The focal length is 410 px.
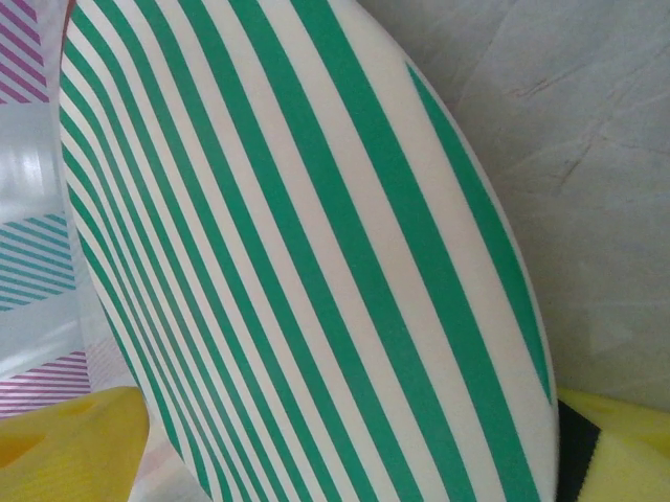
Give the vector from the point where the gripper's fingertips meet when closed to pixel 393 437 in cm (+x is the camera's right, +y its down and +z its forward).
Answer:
(1.5, 1.4, 1.7)

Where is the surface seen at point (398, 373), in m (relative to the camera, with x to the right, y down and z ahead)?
(0.017, 0.030, 0.101)

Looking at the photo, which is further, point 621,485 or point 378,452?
point 378,452

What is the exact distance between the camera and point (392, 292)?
9.5 cm

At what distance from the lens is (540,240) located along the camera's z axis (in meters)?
0.079

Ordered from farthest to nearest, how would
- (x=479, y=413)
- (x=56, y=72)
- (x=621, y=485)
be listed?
(x=56, y=72), (x=479, y=413), (x=621, y=485)

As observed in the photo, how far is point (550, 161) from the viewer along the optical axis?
74 millimetres

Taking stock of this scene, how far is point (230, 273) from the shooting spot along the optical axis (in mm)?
143

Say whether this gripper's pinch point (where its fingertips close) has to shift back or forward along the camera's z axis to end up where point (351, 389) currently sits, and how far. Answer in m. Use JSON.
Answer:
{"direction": "forward", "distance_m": 0.023}

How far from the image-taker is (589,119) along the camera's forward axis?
6.8 cm

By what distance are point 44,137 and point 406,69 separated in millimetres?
290

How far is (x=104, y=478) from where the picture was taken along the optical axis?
0.077m

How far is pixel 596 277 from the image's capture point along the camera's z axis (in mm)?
75

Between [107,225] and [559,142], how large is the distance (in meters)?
0.216

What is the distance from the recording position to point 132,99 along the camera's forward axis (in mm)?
155

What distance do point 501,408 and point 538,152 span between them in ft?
0.168

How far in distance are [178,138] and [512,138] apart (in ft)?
0.354

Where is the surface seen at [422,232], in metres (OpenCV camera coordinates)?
(0.019, -0.004, 0.085)

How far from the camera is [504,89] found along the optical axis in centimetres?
7.5

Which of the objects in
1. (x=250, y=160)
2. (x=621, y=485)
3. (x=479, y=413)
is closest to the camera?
(x=621, y=485)

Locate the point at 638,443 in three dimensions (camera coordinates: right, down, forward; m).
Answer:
(0.048, 0.030, 0.064)

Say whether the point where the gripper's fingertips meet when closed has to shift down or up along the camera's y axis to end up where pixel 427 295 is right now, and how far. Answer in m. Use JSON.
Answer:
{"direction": "up", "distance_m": 0.026}

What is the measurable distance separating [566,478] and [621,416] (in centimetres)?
1.7

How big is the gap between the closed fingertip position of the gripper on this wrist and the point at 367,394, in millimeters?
21

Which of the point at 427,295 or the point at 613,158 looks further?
the point at 427,295

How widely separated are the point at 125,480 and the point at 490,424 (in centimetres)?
7.8

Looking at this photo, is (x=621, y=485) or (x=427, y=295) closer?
(x=621, y=485)
